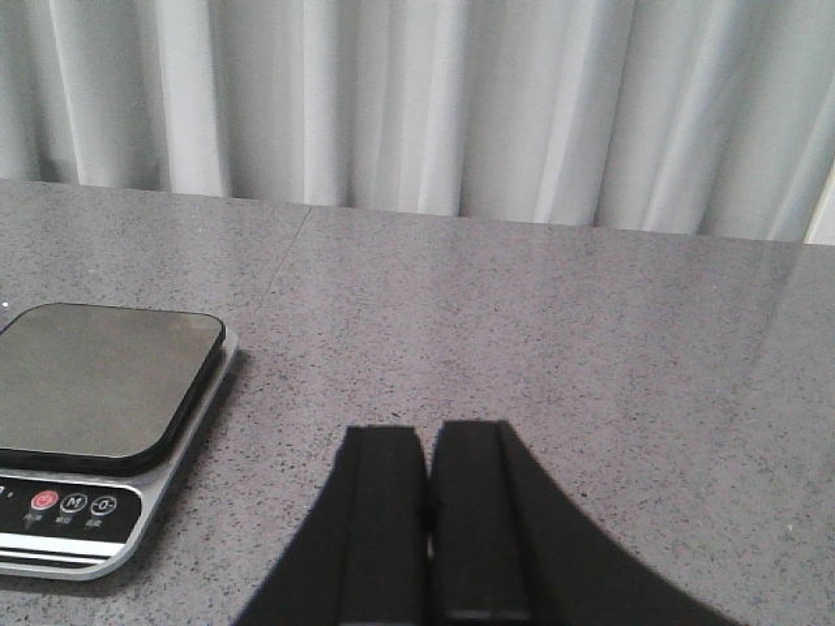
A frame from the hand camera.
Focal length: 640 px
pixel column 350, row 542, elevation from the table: 21.0 centimeters
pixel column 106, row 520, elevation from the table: 2.2 centimeters
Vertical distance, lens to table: 27.6 centimeters
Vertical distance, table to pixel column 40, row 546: 2.2 centimeters
